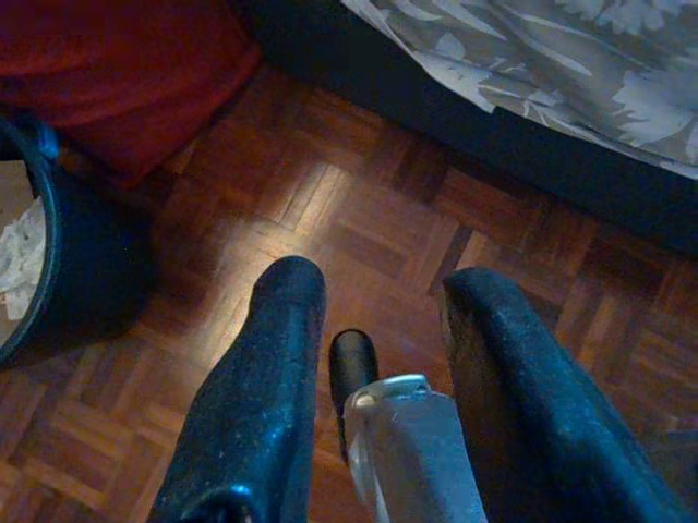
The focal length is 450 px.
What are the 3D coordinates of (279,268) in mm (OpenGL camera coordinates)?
(-16, -1, -96)

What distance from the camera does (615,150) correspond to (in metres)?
0.47

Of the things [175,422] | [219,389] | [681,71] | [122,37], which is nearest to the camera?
[219,389]

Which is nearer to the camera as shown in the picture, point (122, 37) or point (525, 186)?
point (122, 37)

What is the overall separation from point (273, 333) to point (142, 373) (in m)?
0.69

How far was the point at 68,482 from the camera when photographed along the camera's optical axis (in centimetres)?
66.1

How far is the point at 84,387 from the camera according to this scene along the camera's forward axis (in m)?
0.67

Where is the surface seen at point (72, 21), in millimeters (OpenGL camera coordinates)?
(-264, 231, -411)

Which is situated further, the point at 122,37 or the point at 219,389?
the point at 122,37

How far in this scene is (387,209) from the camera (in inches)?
26.84

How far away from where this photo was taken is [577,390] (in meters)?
0.06

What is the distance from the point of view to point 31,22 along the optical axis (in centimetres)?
38.6

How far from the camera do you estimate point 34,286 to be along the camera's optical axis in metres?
0.51

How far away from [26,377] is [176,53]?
1.770 feet

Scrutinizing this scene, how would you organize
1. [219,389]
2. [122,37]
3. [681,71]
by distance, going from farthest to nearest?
1. [122,37]
2. [681,71]
3. [219,389]

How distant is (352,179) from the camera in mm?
684

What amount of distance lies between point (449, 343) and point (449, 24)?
16.01 inches

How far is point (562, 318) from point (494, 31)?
1.467 ft

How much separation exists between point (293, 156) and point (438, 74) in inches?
11.17

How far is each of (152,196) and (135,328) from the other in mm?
206

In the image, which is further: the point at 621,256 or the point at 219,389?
the point at 621,256

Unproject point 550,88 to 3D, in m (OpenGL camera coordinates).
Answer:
(0.196, 0.176, -0.436)

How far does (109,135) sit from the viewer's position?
543 mm
